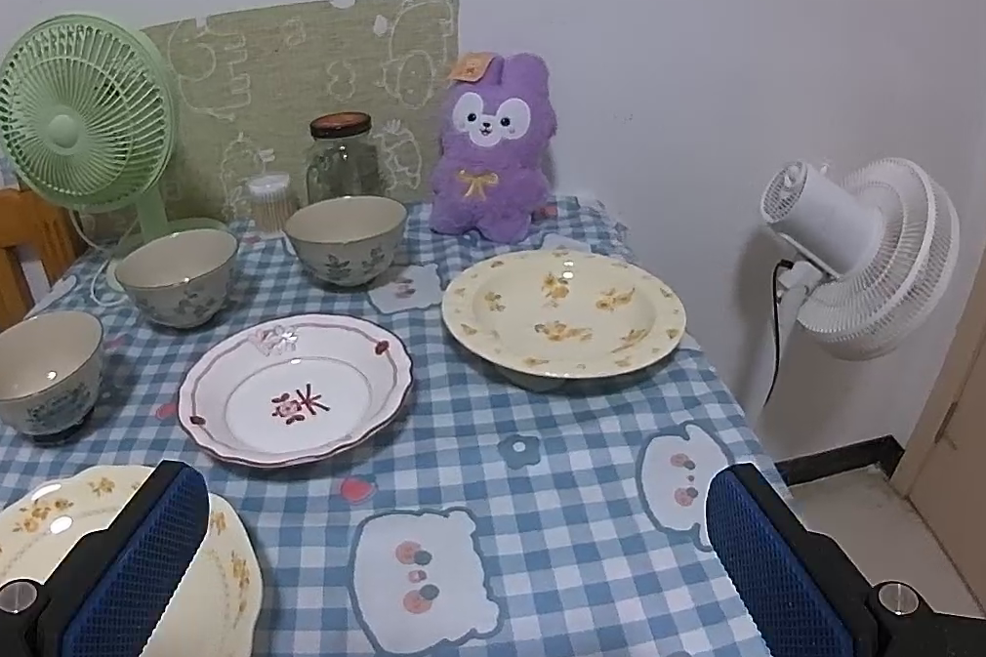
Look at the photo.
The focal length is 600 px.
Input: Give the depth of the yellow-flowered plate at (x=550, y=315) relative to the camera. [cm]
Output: Looks like 53.2 centimeters.
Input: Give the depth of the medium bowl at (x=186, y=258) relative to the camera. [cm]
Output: Looks like 57.1 centimeters.
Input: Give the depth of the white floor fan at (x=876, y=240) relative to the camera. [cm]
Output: Looks like 62.5 centimeters.
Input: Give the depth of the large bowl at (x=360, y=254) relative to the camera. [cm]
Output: Looks like 54.8 centimeters.
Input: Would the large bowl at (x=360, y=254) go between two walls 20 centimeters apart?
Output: Yes.
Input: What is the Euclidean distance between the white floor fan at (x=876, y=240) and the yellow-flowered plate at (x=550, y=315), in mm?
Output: They're about 465 millimeters apart.
